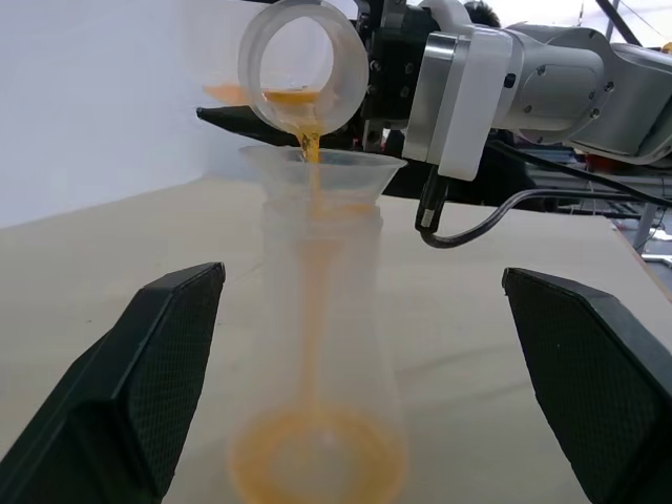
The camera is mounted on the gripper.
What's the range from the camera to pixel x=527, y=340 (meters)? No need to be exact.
Depth: 0.09m.
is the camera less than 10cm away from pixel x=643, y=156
no
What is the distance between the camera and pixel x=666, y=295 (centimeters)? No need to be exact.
Estimated at 42cm.
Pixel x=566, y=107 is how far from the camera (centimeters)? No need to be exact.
It's about 20cm away.
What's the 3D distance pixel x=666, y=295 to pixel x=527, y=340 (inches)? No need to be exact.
Close to 17in.
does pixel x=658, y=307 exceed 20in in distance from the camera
no
